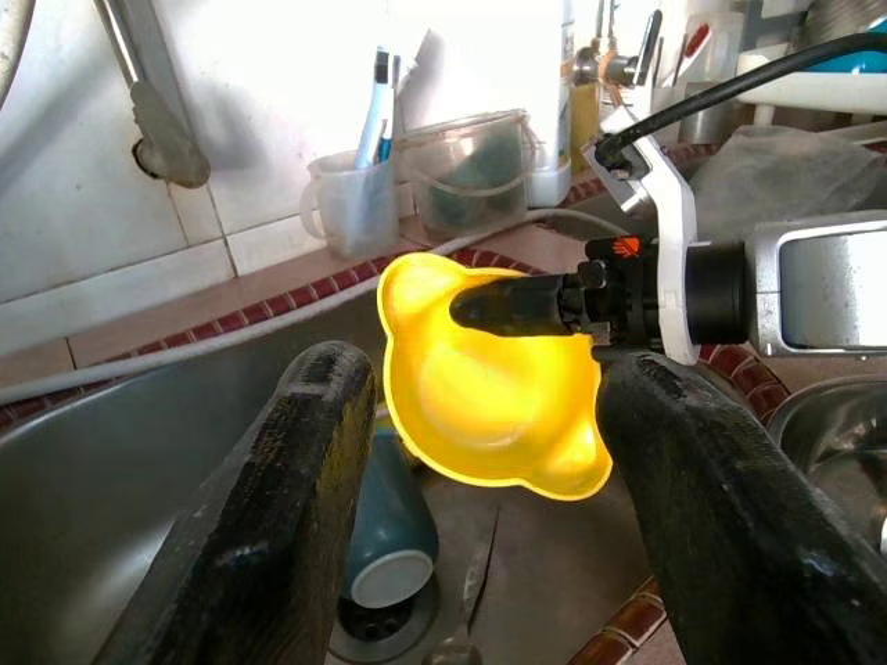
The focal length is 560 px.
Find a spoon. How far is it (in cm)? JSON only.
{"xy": [476, 581], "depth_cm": 38.5}
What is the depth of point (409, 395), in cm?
28.5
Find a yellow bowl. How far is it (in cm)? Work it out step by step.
Position in the image: (491, 409)
Endpoints: (384, 385), (598, 368)
Size in the image = √((598 - 384)² + (385 - 368)²) = 215 px
Physical size ≈ 10.9 cm
Depth = focal length × physical size / size in the image = 560 × 10.9 / 215 = 28.4 cm
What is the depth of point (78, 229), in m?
0.40
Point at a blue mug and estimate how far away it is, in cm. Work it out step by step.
Position in the image: (392, 550)
Endpoints: (381, 607), (409, 469)
Size in the image = √((409 - 381)² + (607 - 469)²) = 141 px
Physical size ≈ 9.0 cm
Depth = focal length × physical size / size in the image = 560 × 9.0 / 141 = 35.7 cm
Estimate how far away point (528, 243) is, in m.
0.49
